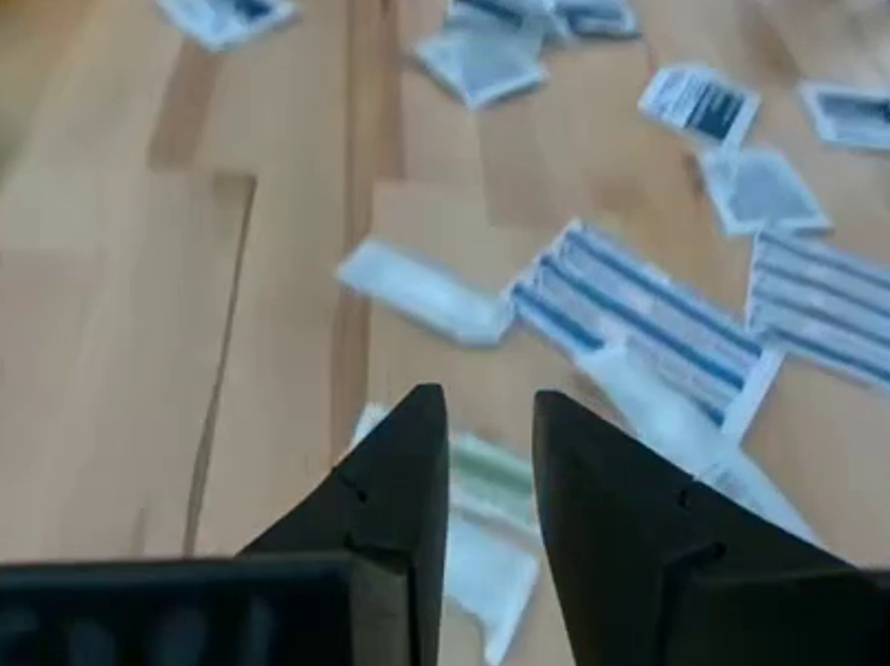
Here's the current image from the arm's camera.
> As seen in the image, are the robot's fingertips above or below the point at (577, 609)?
Above.
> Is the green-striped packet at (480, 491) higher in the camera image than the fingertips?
No.
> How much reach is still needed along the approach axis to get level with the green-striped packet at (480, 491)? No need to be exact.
About 3 in.
